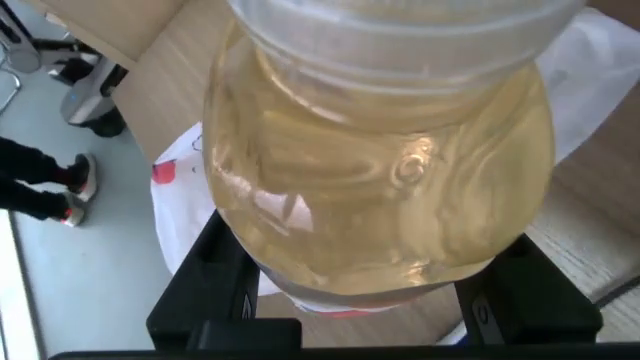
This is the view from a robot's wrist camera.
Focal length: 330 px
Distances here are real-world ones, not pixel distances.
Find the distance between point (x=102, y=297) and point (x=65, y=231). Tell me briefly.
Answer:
The distance of point (x=102, y=297) from point (x=65, y=231) is about 0.5m.
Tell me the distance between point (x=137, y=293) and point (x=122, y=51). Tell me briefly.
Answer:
Between point (x=137, y=293) and point (x=122, y=51), the distance is 1.2m.
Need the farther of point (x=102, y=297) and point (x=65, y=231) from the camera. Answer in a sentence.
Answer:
Given point (x=102, y=297) and point (x=65, y=231), the farther one from the lens is point (x=65, y=231).
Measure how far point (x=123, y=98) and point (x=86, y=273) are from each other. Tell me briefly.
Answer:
Straight-line distance, point (x=123, y=98) to point (x=86, y=273): 1.4m.
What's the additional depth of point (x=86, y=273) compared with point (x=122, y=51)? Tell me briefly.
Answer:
The range offset of point (x=86, y=273) beyond point (x=122, y=51) is 1.0m.
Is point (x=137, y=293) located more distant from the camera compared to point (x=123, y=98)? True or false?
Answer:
true
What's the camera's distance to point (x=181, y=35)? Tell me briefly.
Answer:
From the lens, point (x=181, y=35) is about 0.5m away.
